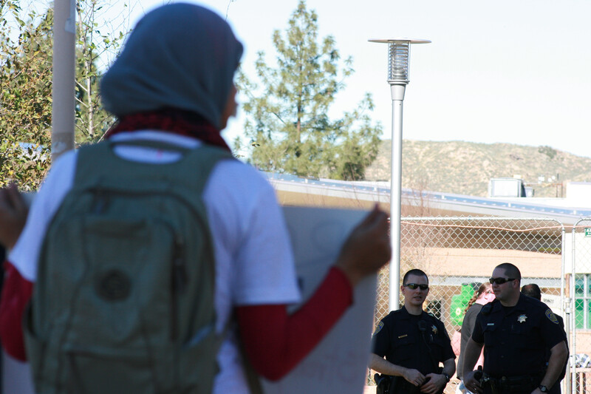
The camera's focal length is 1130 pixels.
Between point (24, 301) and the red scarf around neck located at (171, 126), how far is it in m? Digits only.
0.42
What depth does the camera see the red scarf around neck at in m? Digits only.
2.05
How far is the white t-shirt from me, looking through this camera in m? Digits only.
1.99
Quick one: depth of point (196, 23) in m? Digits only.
2.05
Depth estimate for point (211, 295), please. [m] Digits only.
1.95
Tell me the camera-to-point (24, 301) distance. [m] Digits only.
2.06
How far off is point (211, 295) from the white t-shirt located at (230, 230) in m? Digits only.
0.12
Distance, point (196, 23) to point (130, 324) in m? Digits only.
0.56
